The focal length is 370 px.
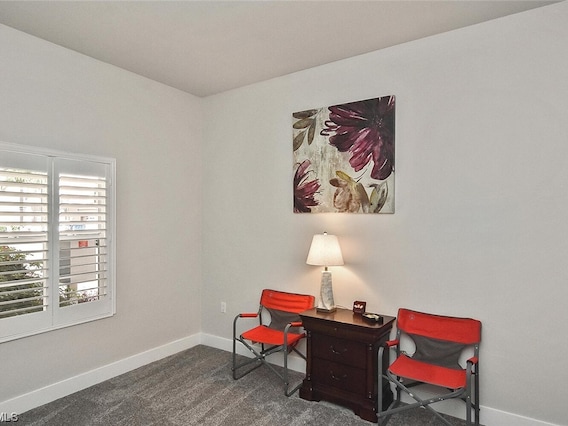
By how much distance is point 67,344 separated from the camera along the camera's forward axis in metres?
3.10

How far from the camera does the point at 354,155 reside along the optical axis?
3.30m

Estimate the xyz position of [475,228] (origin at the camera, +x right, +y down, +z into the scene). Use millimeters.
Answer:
(1415, 114, 2813)

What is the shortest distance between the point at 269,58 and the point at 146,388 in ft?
10.2

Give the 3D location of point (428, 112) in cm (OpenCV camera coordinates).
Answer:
(114, -80, 300)

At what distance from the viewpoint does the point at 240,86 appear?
4049 millimetres

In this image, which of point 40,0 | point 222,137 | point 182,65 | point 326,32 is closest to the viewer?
point 40,0

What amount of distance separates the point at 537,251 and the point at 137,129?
11.7 feet

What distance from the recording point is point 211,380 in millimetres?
3394

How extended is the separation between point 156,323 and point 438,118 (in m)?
3.32

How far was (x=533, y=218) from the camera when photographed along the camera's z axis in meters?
2.62

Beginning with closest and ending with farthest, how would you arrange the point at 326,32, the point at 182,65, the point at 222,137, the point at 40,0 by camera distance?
the point at 40,0
the point at 326,32
the point at 182,65
the point at 222,137

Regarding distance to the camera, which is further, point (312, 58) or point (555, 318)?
point (312, 58)

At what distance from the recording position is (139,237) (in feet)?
12.2

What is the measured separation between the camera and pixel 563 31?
2.54 meters

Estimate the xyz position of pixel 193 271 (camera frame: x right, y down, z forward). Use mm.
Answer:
(-1059, 682, 4331)

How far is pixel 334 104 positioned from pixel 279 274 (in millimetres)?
1740

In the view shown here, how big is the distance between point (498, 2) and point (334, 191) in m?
1.78

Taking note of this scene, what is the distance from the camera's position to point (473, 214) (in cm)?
282

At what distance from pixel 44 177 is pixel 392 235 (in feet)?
9.36

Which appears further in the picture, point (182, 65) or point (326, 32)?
point (182, 65)

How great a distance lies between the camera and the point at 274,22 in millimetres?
2716

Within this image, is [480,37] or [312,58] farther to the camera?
[312,58]
